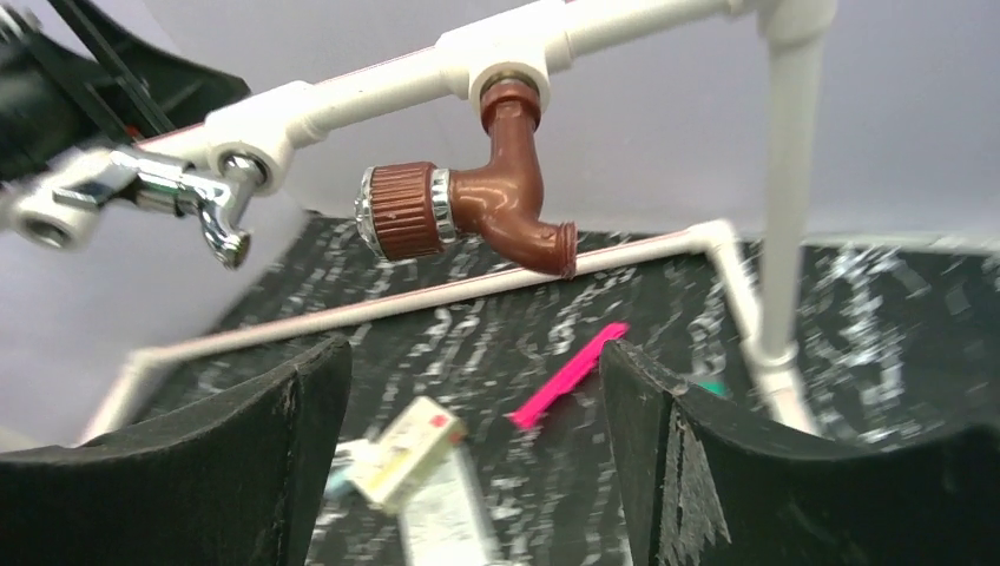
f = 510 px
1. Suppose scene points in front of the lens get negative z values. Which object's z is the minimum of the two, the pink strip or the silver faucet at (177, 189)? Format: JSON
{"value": "the pink strip"}
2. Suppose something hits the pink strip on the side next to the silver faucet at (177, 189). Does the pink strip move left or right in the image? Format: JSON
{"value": "right"}
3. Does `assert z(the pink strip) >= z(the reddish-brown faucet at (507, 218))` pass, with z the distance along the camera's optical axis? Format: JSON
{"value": "yes"}
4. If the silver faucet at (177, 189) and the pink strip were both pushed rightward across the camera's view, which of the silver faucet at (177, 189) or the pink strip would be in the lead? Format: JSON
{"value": "the pink strip"}
